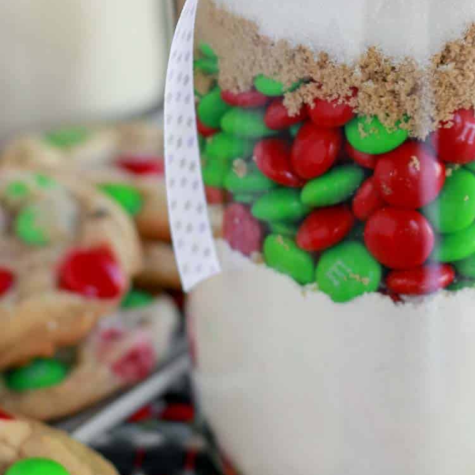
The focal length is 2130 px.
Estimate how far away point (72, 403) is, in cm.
48.4
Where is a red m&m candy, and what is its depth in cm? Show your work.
Position in the image: (408, 175)
Opposite edges: (376, 183), (444, 167)
Size in pixels = sqrt((444 - 376)^2 + (183 - 167)^2) = 70 px
True size ≈ 1.4 cm
Depth = focal length * true size / size in pixels = 2130 * 1.4 / 70 = 42.6 cm
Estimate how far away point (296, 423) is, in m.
0.439
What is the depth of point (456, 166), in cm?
41.3
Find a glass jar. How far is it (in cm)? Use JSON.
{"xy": [422, 211], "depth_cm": 41.3}
